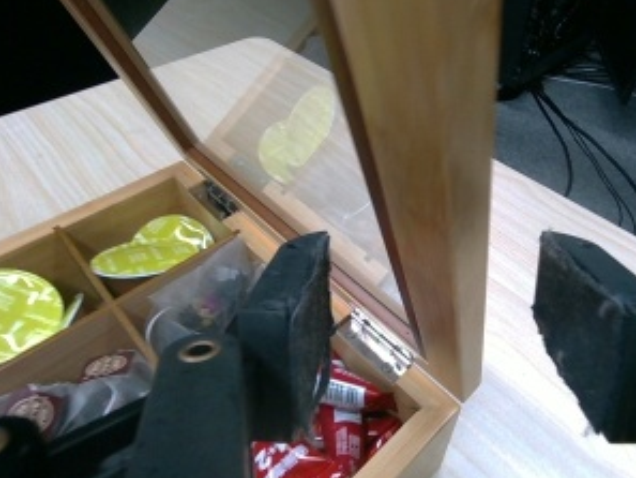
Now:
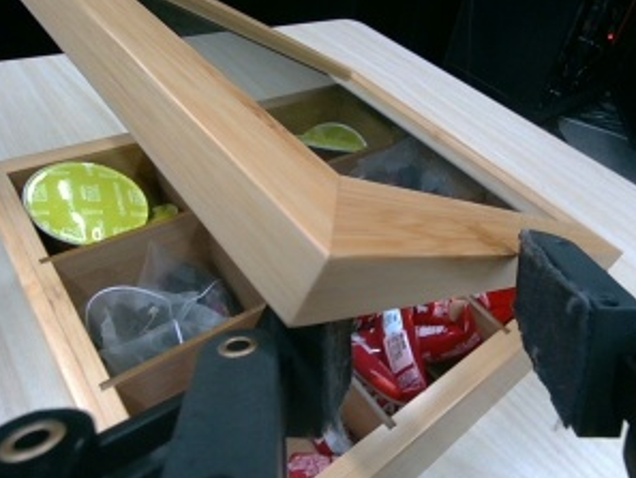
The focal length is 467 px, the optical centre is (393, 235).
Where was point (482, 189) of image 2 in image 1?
hidden
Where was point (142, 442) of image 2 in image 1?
on the gripper
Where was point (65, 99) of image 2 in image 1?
out of view
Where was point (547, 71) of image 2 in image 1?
[520, 32]
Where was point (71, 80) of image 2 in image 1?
out of view
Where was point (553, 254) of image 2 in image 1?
on the gripper
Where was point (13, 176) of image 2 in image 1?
out of view
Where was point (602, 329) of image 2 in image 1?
on the gripper
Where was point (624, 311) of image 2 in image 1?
on the gripper
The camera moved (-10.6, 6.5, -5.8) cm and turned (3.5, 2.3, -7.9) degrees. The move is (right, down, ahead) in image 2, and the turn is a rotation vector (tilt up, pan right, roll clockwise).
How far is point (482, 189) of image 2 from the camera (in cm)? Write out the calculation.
Same point in image 1: hidden, so can't triangulate
Estimated depth: about 28.3 cm
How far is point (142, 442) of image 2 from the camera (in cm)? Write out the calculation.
Same point in image 1: it moves with the camera, so can't triangulate
Estimated depth: about 6.1 cm
